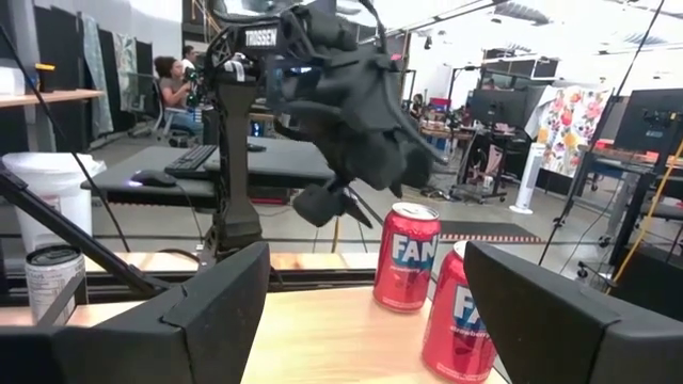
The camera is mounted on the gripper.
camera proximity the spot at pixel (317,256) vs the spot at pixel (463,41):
The spot at pixel (317,256).
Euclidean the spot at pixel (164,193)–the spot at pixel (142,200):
6.5 centimeters.
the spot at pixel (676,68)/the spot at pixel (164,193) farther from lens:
The spot at pixel (676,68).
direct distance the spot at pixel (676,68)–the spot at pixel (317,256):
557.6 centimeters.
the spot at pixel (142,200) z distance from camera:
95.9 centimeters.
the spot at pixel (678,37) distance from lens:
422.3 centimeters.
